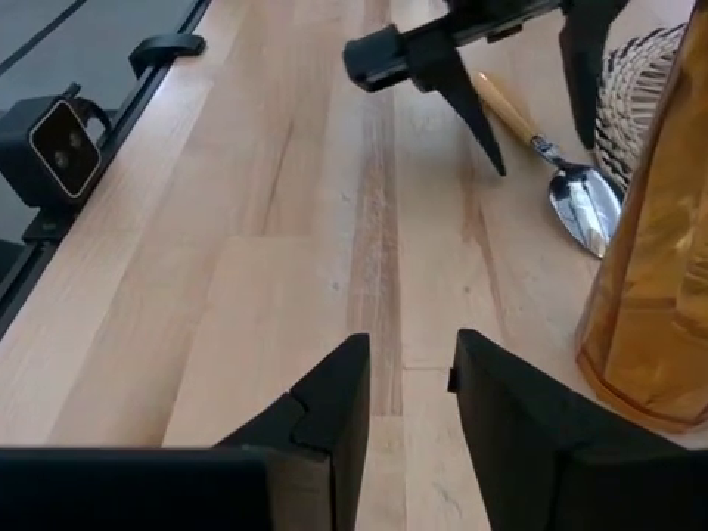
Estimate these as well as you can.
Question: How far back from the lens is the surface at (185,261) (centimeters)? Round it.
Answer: 25 centimeters

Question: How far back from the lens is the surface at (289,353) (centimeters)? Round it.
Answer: 21 centimeters

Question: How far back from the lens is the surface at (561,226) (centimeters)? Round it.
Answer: 25 centimeters

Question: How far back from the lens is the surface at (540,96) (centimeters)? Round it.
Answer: 34 centimeters

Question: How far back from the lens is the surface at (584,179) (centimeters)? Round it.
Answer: 26 centimeters

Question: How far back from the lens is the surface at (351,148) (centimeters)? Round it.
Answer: 31 centimeters

